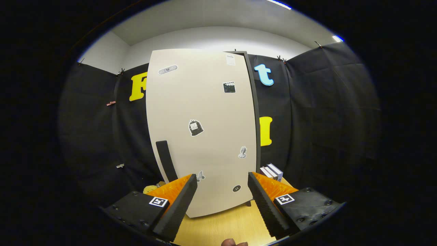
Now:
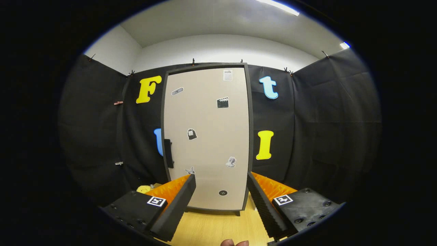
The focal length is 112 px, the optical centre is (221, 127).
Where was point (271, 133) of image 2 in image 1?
[270, 119]
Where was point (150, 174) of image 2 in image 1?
[153, 173]
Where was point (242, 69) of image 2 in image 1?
[242, 56]
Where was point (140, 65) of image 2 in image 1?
[130, 63]
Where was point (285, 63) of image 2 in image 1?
[278, 52]
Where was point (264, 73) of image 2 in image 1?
[258, 61]
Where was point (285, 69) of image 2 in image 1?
[278, 57]
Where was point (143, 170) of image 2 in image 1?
[145, 169]
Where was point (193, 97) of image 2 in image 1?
[195, 86]
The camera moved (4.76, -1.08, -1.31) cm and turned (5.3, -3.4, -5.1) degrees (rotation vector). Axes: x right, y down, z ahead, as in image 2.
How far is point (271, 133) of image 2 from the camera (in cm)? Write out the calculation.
Same point in image 1: (270, 119)
Lens distortion: too large to triangulate
Depth by eye ~ 88.3 cm
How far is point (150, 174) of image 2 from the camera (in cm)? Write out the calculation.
Same point in image 1: (153, 173)
Lens distortion: too large to triangulate
Depth by eye ~ 80.8 cm
